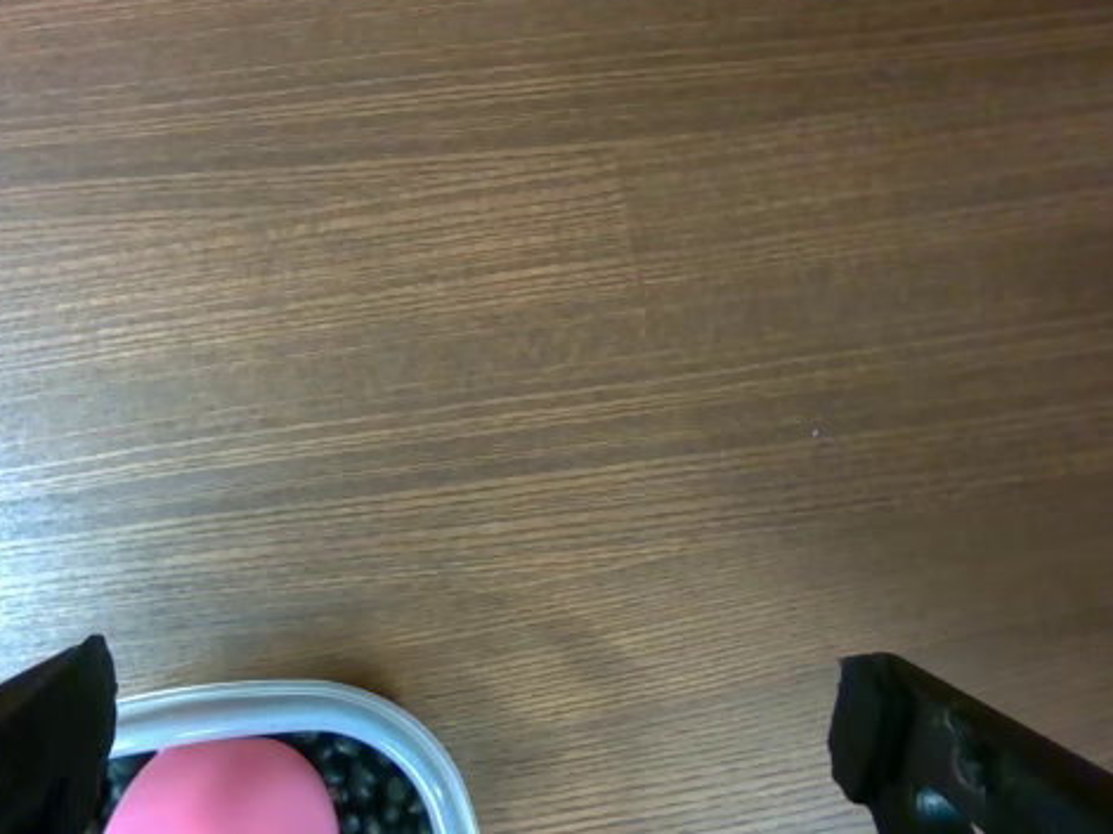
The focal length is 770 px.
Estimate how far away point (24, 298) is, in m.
0.275
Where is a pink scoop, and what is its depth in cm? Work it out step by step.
Position in the image: (228, 785)
Endpoints: (128, 786), (324, 786)
Apparent size = 324 - 128 = 196 px
True size ≈ 5.2 cm
Depth = focal length · true size / apparent size = 770 · 5.2 / 196 = 20.4 cm
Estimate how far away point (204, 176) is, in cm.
27.9
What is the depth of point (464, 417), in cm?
27.5
